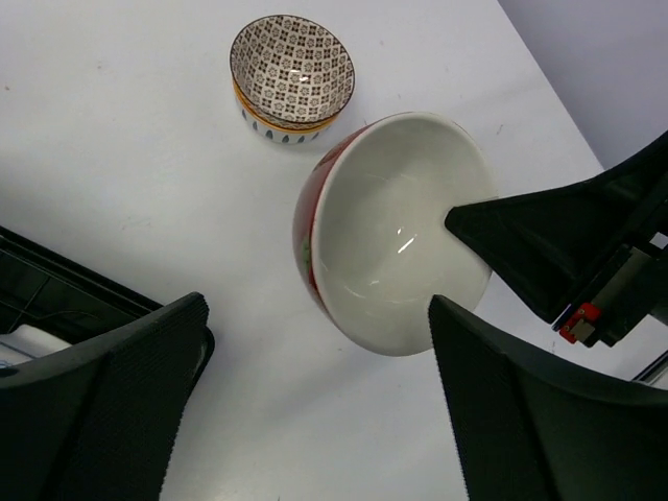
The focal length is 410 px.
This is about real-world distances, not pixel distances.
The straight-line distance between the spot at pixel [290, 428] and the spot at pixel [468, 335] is 12 inches.
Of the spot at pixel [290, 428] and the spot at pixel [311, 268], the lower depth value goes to the spot at pixel [311, 268].
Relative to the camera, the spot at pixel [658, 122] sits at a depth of 20 inches.
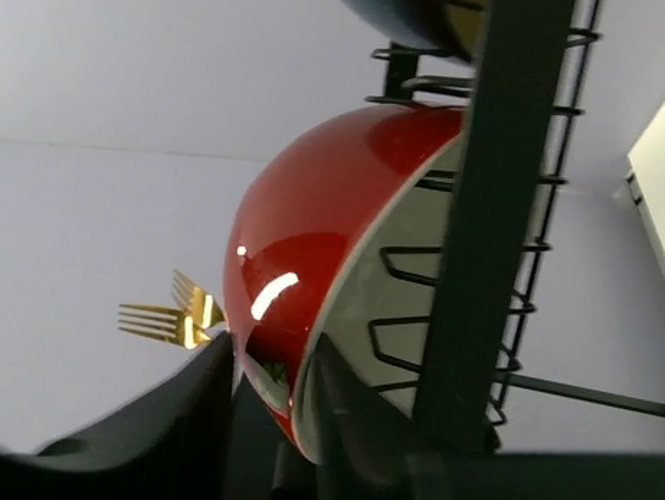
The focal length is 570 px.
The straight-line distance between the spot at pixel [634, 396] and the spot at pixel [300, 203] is 17 inches.
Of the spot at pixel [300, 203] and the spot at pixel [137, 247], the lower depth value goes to the spot at pixel [300, 203].
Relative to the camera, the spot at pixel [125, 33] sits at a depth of 19 inches.
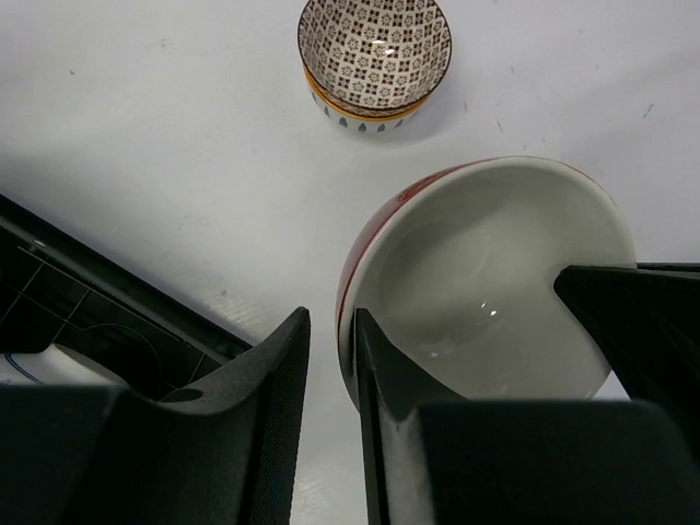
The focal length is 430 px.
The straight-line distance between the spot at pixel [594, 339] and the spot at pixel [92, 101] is 16 inches.
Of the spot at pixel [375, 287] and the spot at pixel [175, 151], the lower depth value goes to the spot at pixel [375, 287].
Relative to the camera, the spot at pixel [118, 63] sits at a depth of 15 inches.
